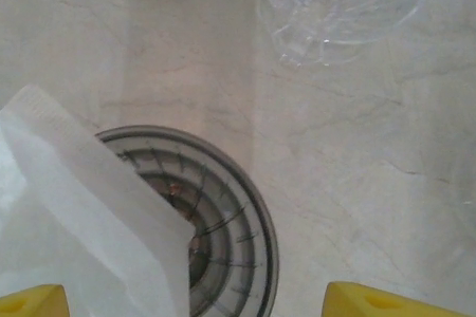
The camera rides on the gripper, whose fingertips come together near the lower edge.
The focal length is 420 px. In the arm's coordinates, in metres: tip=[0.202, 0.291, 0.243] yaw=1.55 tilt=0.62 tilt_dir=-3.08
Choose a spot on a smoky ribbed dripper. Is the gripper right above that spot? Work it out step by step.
Smoky ribbed dripper: at (229, 243)
Spot straight below the gripper: (204, 258)
Offset right in the image ≈ 0.011 m
Offset up in the image ≈ 0.007 m
Image right, in the arm's axes = (cos(yaw), sin(yaw)) = (cos(1.55), sin(1.55)) = (0.021, 1.000)
Image up, in the arm's axes = (-sin(yaw), cos(yaw)) = (-1.000, 0.021)
Move = offset right × image right + offset up × image up = 0.011 × (0.021, 1.000) + 0.007 × (-1.000, 0.021) = (-0.007, 0.011) m
Target = tip + move = (0.202, 0.291) + (-0.007, 0.011) = (0.195, 0.302) m
Distance to move = √((-0.007)² + 0.011²) = 0.013 m
Lined up (within 0.02 m)? 0.013 < 0.02, so yes
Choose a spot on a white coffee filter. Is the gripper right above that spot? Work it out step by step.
White coffee filter: at (63, 243)
Spot straight below the gripper: (204, 258)
Offset right in the image ≈ -0.046 m
Offset up in the image ≈ 0.011 m
Image right, in the arm's axes = (cos(yaw), sin(yaw)) = (cos(1.55), sin(1.55)) = (0.021, 1.000)
Image up, in the arm's axes = (-sin(yaw), cos(yaw)) = (-1.000, 0.021)
Move = offset right × image right + offset up × image up = -0.046 × (0.021, 1.000) + 0.011 × (-1.000, 0.021) = (-0.012, -0.046) m
Target = tip + move = (0.202, 0.291) + (-0.012, -0.046) = (0.190, 0.245) m
Distance to move = √((-0.012)² + (-0.046)²) = 0.048 m
Lined up (within 0.02 m)? 0.048 ≥ 0.02, so no
